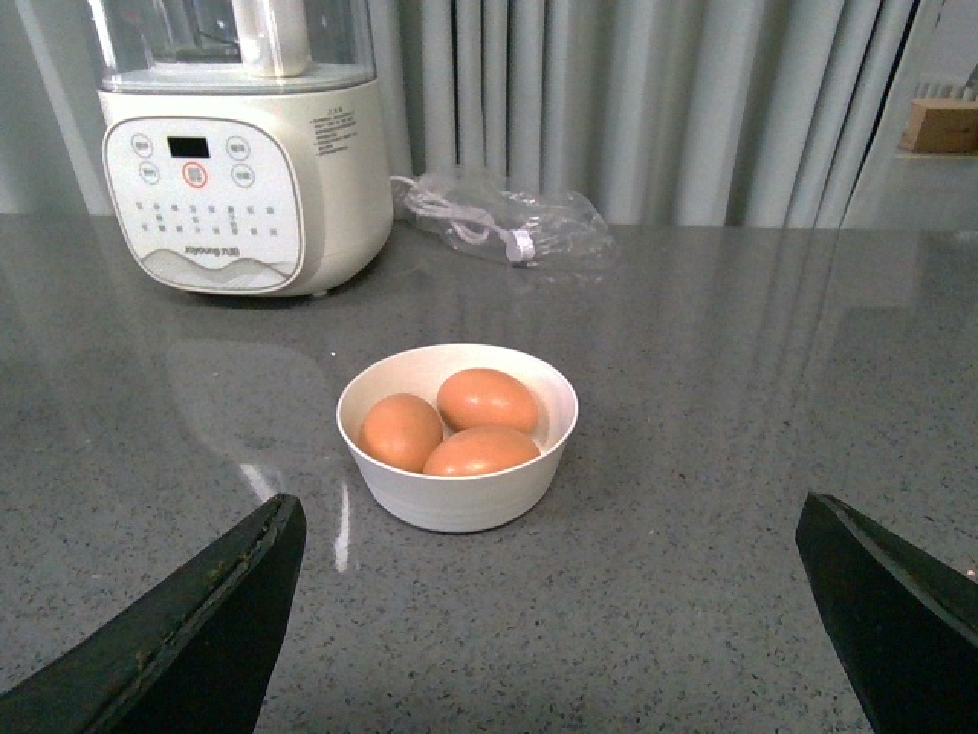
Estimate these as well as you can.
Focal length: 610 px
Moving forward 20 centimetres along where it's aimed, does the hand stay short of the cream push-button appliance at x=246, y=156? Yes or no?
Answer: yes
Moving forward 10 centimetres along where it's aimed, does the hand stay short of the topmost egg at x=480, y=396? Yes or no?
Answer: yes
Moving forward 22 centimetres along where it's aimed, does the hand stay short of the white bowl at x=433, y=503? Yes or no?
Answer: no
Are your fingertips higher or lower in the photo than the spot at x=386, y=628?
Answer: higher
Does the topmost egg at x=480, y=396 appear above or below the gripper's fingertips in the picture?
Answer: above
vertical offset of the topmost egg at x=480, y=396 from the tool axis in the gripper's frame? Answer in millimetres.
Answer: down 104 millimetres
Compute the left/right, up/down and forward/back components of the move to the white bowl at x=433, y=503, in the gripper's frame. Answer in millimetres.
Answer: left 34 millimetres / down 115 millimetres / forward 129 millimetres
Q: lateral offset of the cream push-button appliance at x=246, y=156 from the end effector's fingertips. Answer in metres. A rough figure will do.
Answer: left 0.18 metres
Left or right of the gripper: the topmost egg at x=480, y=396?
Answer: left
